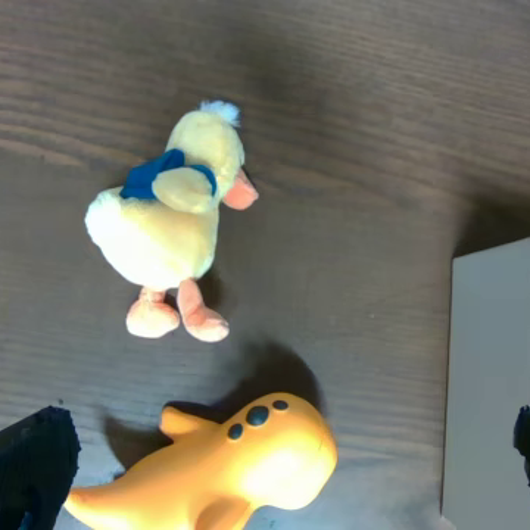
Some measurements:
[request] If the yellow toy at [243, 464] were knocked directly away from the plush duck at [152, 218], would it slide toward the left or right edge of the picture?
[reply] Right
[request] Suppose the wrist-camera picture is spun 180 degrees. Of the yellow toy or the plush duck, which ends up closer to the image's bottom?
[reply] The plush duck
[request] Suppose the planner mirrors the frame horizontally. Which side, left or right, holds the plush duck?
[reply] Right
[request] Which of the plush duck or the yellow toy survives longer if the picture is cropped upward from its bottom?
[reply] The plush duck
